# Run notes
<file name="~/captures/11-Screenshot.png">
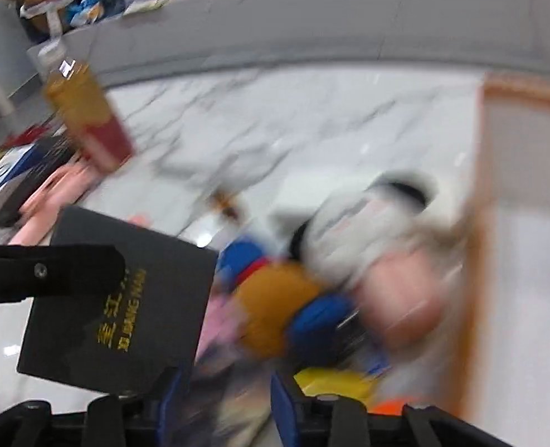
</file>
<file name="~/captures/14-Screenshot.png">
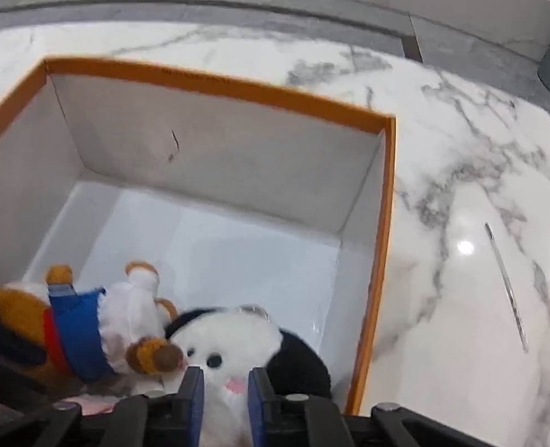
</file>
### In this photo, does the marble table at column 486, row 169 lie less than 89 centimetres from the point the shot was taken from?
Yes.

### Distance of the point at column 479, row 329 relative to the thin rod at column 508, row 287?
5.4 centimetres.

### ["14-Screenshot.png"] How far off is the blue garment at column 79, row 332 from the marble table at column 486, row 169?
38.2 centimetres.

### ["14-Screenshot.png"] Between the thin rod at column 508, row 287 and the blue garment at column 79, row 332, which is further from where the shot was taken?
The thin rod.

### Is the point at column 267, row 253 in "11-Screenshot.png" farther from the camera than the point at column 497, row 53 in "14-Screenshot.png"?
No.

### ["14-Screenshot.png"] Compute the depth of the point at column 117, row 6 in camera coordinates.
136.9 centimetres.

